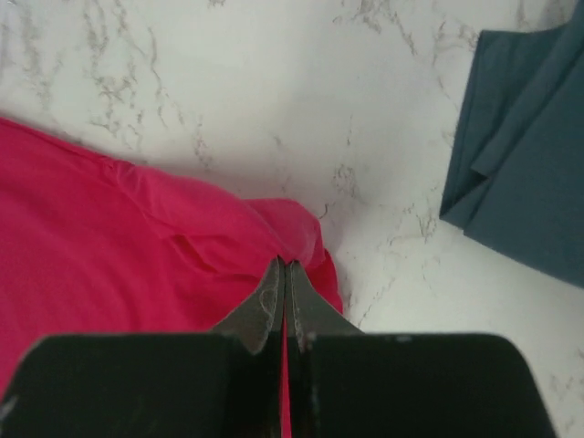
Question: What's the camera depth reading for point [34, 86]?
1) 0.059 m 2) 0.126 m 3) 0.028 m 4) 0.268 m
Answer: 4)

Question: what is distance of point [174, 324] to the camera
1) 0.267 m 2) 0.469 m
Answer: 1)

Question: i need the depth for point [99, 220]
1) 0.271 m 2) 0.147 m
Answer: 1)

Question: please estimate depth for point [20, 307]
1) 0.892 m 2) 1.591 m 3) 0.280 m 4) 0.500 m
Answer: 3)

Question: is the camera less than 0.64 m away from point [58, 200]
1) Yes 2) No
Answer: 1)

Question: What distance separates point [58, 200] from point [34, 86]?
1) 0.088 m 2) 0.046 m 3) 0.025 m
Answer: 1)

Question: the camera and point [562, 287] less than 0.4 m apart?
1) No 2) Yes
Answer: 2)

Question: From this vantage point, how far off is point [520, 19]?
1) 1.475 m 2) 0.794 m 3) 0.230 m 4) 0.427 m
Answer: 3)

